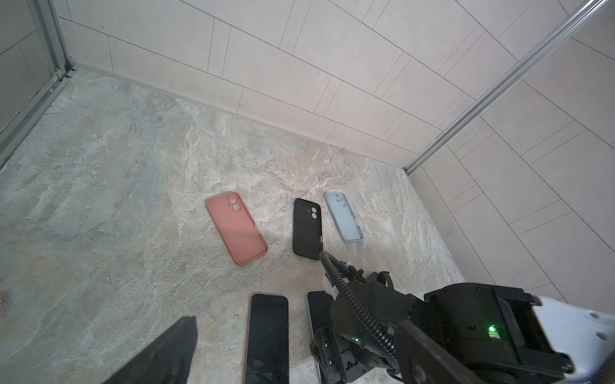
The pale-rimmed phone at 318,309 is to the right of the end effector, true? Yep
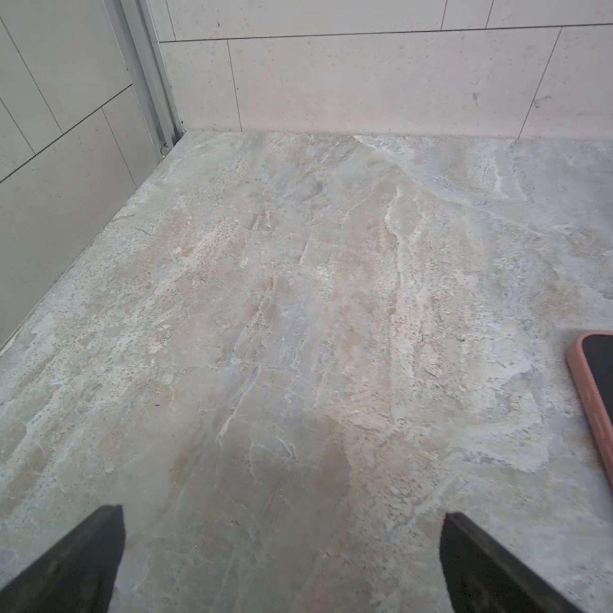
The pink case at 606,451 is to the right of the end effector, true? Yep
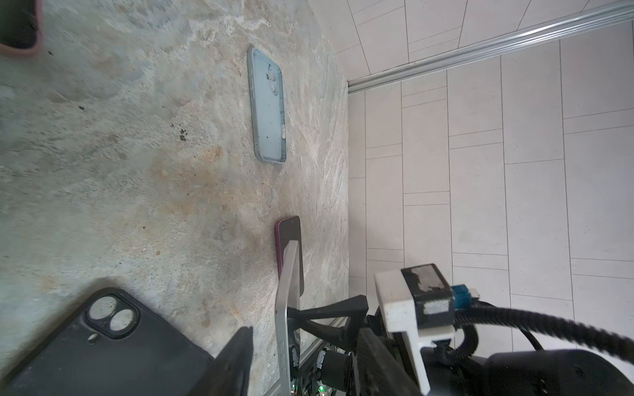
The pale blue translucent case at 267,106 is to the right of the end effector, true? Nope
